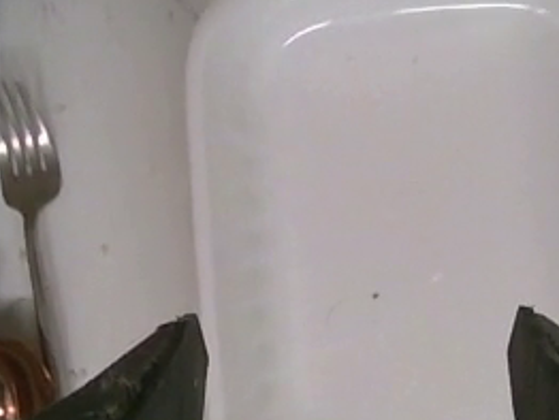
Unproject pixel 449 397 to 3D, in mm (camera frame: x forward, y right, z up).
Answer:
(335, 68, -76)

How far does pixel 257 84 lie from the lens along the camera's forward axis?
0.347m

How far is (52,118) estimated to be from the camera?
1.189 ft

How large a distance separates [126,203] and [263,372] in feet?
0.300

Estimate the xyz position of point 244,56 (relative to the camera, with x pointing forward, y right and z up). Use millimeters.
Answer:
(346, -14, 64)

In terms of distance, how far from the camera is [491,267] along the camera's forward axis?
13.03 inches

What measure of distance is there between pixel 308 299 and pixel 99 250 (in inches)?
3.64

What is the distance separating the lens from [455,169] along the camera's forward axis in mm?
333

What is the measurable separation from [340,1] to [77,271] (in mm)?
159

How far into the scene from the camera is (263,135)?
1.138ft

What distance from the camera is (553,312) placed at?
0.328 metres

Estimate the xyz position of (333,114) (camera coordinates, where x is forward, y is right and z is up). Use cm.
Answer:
(34.2, 2.2, 3.9)

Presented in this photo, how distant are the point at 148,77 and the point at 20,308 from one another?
0.115 m

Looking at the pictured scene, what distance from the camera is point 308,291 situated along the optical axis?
13.61 inches

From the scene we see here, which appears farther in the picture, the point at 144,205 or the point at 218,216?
the point at 144,205

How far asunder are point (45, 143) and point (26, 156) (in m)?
0.010

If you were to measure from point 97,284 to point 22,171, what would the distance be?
58mm

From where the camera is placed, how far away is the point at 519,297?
12.98 inches

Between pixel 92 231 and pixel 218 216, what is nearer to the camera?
pixel 218 216

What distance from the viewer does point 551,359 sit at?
117mm
